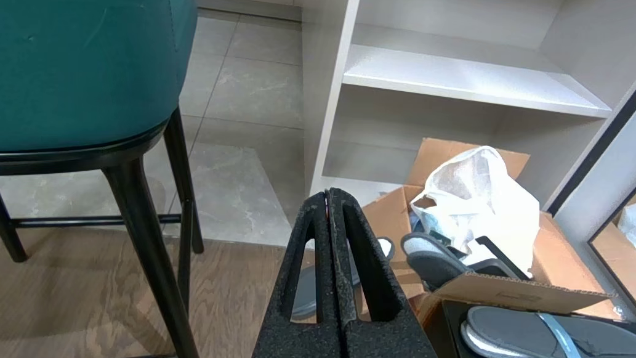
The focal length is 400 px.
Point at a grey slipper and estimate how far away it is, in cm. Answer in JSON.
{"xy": [574, 346], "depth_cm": 58.0}
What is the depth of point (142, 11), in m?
0.284
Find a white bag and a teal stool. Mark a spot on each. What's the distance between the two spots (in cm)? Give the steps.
White bag: pixel (487, 206), depth: about 79.9 cm
Teal stool: pixel (44, 74), depth: about 27.6 cm
Gap across the image: about 56.9 cm
Depth gap = 79.9 - 27.6 = 52.3 cm
Total distance = sqrt(gap across the image^2 + depth gap^2) = sqrt(56.9^2 + 52.3^2) = 77.3 cm
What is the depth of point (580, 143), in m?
0.869
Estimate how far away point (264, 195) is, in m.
1.183
